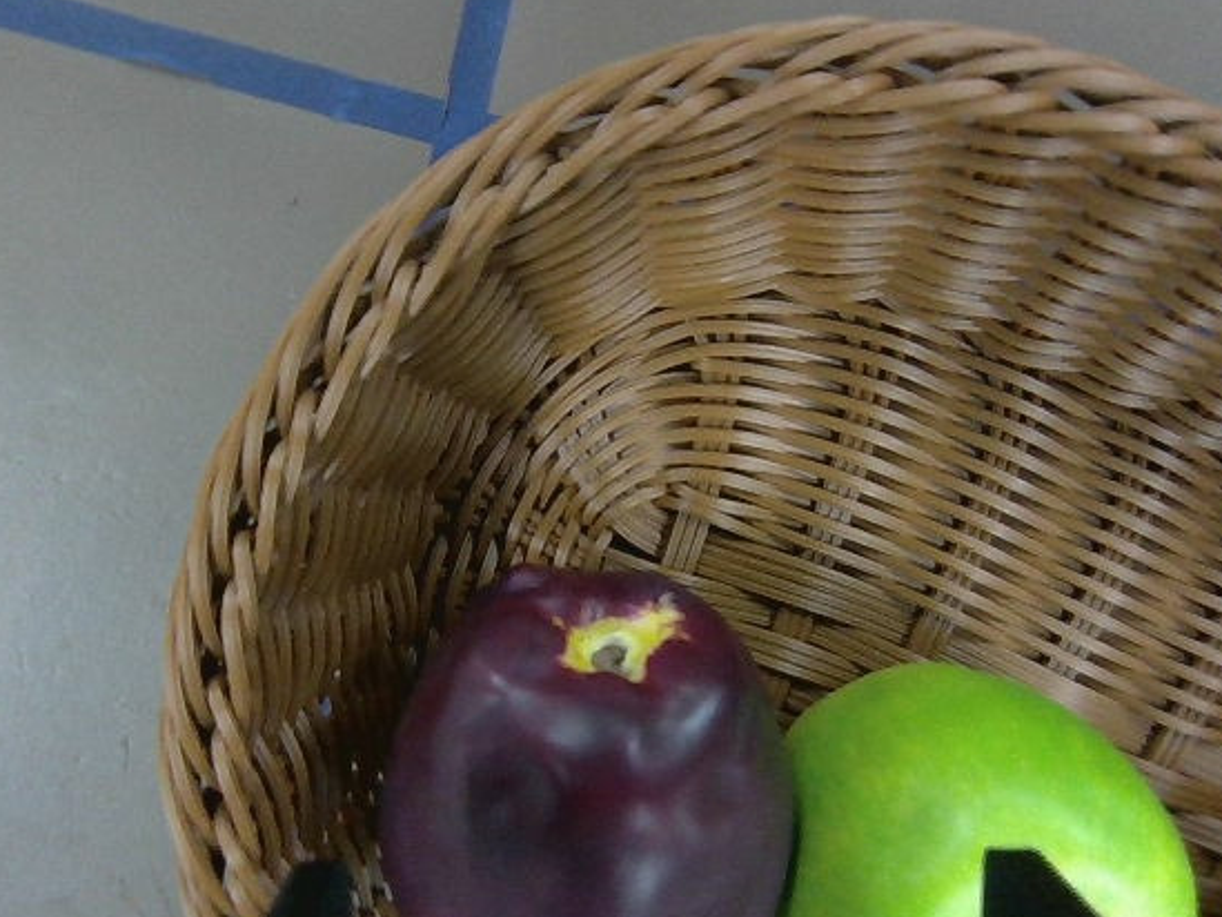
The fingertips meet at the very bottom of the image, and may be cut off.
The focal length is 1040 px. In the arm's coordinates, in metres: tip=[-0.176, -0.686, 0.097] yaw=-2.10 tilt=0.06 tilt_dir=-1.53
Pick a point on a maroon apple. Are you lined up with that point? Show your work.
Maroon apple: at (586, 800)
Going straight down, the gripper lands at: (654, 859)
Offset right in the picture: about -0.011 m
Offset up in the picture: about 0.010 m
Picture right, in the arm's axes = (cos(yaw), sin(yaw)) = (cos(-2.10), sin(-2.10)) = (-0.505, -0.863)
Picture up, in the arm's axes = (-sin(yaw), cos(yaw)) = (0.863, -0.505)
Move = offset right * picture right + offset up * picture up = -0.011 * (-0.505, -0.863) + 0.010 * (0.863, -0.505) = (0.014, 0.004) m
New position = tip + move = (-0.176, -0.686) + (0.014, 0.004) = (-0.162, -0.682) m
Distance to move = sqrt(0.014^2 + 0.004^2) = 0.015 m
Lined up (within 0.02 m)? 0.015 < 0.02, so yes
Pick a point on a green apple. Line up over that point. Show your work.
Green apple: at (931, 762)
Going straight down, the gripper lands at: (654, 859)
Offset right in the picture: about 0.052 m
Offset up in the picture: about 0.008 m
Picture right, in the arm's axes = (cos(yaw), sin(yaw)) = (cos(-2.10), sin(-2.10)) = (-0.505, -0.863)
Picture up, in the arm's axes = (-sin(yaw), cos(yaw)) = (0.863, -0.505)
Move = offset right * picture right + offset up * picture up = 0.052 * (-0.505, -0.863) + 0.008 * (0.863, -0.505) = (-0.019, -0.049) m
New position = tip + move = (-0.176, -0.686) + (-0.019, -0.049) = (-0.195, -0.735) m
Distance to move = sqrt((-0.019)^2 + (-0.049)^2) = 0.053 m
Already lined up (within 0.02 m)? 0.053 >= 0.02, so no
